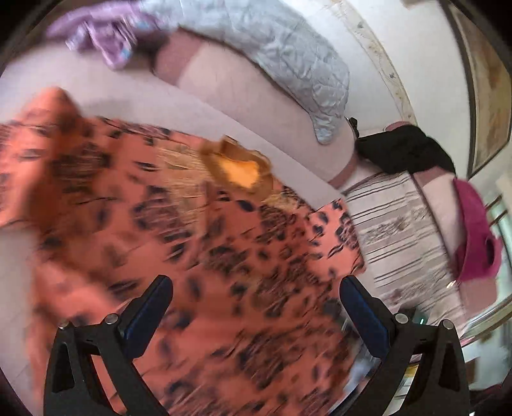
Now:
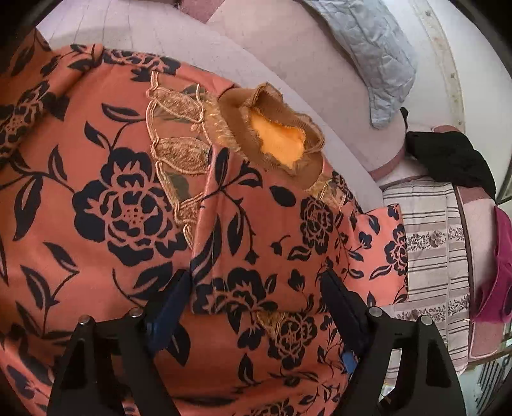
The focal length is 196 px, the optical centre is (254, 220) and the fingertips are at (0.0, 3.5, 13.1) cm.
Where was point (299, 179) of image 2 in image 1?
[256, 194]
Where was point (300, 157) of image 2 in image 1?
[255, 180]
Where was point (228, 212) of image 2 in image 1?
[213, 216]
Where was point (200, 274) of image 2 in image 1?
[201, 248]
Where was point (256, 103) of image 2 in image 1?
[221, 150]
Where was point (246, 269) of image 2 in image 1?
[227, 246]
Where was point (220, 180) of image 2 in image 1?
[206, 199]
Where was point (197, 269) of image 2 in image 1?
[199, 245]
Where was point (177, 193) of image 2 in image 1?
[183, 207]
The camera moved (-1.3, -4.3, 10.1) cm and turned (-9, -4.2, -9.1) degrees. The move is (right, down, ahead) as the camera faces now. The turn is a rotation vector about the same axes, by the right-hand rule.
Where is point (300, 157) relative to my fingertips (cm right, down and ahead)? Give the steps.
Match in image 1: (255, 180)
Lens distortion: too large to triangulate
Estimated depth ≈ 20.9 cm
Right of the camera ≈ 5.2 cm
Down from the camera ≈ -7.1 cm
From the fingertips = (right, down, depth) − fingertips = (5.2, -7.1, 20.9) − (0.0, 3.5, 13.1) = (5.2, -10.6, 7.8) cm
Is that point where the fingertips would close? no
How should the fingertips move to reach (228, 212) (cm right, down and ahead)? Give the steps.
Match in image 1: (213, 216)
Lens distortion: small
Without the rotation = (213, 216) rotated by (9, 4.2, 9.1) degrees = (231, 180)
Disparity in y = 180 − 212 = -32 px
Pixels from centre = 180 − 220 = -40 px
Depth = (focal length × move down − pixels from centre × move ahead) / disparity = (196 × (-4.3) − (-40) × 10.1) / (-32) = (-842.8 − (-404)) / (-32) = -438.8 / (-32) = 13.7 cm
Right of the camera = (x − centre x) × depth / focal length = (228 − 254) × 13.7 / 196 = -1.8 cm
Down from the camera = (y − centre y) × depth / focal length = (212 − 220) × 13.7 / 196 = -0.6 cm
From the fingertips = (right, down, depth) − fingertips = (-1.8, -0.6, 13.7) − (0.0, 3.5, 13.1) = (-1.8, -4.1, 0.6) cm
Is that point where the fingertips would close? no
